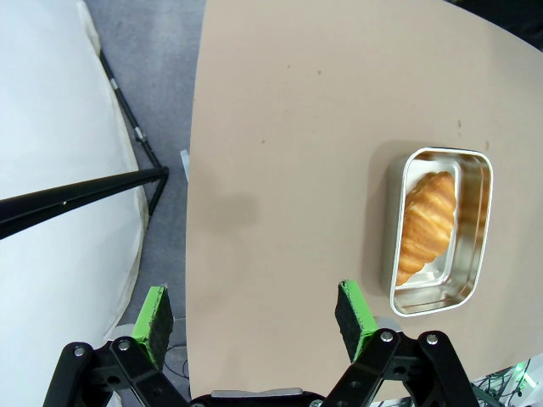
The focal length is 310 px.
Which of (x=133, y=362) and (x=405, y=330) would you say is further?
(x=405, y=330)

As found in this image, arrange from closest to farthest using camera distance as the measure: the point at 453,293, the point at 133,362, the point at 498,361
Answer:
the point at 133,362
the point at 453,293
the point at 498,361

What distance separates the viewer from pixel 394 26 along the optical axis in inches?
11.70

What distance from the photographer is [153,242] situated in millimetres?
1251

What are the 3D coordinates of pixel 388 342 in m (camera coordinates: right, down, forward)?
(0.042, 0.045, 0.092)

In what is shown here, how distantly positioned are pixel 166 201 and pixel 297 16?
1.04m

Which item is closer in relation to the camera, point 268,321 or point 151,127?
point 268,321

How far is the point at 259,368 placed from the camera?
1.227 ft

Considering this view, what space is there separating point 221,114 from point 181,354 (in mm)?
1291

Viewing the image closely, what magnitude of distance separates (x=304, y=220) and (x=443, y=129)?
0.677 ft

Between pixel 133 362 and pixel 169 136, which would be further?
pixel 169 136

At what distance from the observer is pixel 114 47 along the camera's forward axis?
1.08 m

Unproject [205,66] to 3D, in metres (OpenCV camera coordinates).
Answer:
(-0.063, -0.152, 0.299)

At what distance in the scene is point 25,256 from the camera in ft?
1.63

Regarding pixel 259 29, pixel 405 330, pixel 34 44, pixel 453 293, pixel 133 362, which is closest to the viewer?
pixel 133 362

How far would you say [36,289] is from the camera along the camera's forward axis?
0.53m

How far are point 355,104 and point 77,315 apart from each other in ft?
2.82

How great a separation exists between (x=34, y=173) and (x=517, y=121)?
0.93 metres

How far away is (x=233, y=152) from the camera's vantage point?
31.8cm

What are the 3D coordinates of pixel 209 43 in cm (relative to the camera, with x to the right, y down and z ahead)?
(-5.9, -17.8, 29.4)

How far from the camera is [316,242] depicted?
1.123ft

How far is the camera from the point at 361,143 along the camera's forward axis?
323 millimetres

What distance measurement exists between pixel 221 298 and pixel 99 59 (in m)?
1.20
